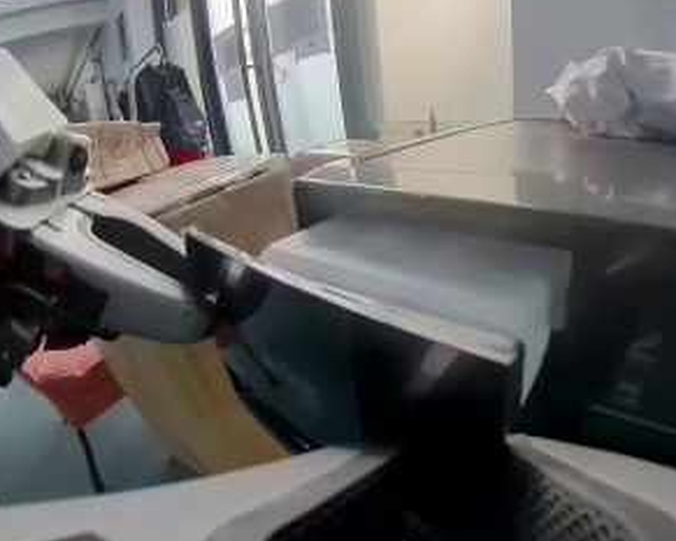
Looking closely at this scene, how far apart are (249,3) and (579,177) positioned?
250.1 cm

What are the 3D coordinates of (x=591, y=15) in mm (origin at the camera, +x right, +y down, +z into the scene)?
(592, -672, 608)

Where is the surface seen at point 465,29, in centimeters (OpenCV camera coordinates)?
(44.7, -97.1, 115.8)

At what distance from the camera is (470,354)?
84 mm

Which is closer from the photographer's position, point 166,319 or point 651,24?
point 166,319

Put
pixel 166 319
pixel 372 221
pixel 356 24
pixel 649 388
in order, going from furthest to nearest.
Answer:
pixel 356 24
pixel 372 221
pixel 166 319
pixel 649 388

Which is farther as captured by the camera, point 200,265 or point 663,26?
point 663,26

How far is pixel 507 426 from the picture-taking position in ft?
0.275

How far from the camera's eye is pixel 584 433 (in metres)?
0.143

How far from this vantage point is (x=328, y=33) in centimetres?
165.8

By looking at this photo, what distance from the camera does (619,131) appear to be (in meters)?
0.279

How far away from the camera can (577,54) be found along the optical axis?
679 mm

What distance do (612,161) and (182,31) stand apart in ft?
12.059

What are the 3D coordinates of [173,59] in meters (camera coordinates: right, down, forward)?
(-1.649, -1.919, 3.063)

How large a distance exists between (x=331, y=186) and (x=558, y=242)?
0.503ft

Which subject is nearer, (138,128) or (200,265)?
(200,265)

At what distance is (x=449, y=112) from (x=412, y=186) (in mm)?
1417

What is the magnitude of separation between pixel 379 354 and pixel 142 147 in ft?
2.913

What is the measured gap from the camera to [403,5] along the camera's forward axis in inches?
52.06

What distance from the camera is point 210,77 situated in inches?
101.74

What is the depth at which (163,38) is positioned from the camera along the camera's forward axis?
3103 mm

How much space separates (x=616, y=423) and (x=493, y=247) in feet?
0.363

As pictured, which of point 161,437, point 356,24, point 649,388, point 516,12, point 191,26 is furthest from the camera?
point 191,26
